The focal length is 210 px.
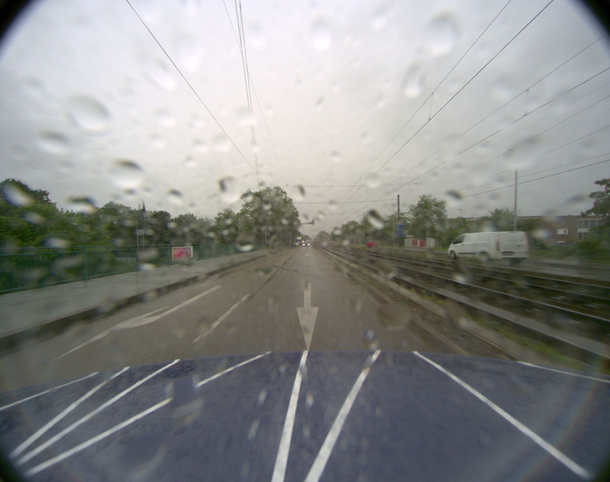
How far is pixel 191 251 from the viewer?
15424mm

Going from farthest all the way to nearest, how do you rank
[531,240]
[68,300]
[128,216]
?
[128,216] > [531,240] > [68,300]

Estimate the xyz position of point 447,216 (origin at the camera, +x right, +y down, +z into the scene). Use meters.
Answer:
(37.13, -6.98, 56.35)

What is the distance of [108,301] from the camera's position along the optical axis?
589 centimetres

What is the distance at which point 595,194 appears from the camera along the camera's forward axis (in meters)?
28.7

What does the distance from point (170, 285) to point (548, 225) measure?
114 meters

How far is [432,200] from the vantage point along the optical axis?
5845 centimetres

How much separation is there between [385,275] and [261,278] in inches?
217

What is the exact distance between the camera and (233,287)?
8114 mm

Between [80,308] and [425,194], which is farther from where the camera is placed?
[425,194]

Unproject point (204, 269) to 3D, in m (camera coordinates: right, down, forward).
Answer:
(-5.95, 1.52, 12.56)

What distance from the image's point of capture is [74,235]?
27.4 metres

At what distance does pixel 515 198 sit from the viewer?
56.6 feet

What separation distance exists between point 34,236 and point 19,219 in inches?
89.6

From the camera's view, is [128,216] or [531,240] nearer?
[531,240]

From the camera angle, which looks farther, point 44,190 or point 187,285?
point 44,190

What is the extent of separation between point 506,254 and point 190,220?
81.1 m

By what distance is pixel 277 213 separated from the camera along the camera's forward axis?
5045 cm

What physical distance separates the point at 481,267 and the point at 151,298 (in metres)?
14.7

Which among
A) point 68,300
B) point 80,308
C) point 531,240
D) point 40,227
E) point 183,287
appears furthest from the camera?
point 40,227

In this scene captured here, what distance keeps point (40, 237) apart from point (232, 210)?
4466cm

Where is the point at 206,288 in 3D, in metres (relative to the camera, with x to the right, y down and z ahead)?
(-3.74, 1.70, 8.00)

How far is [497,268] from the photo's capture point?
11031 millimetres
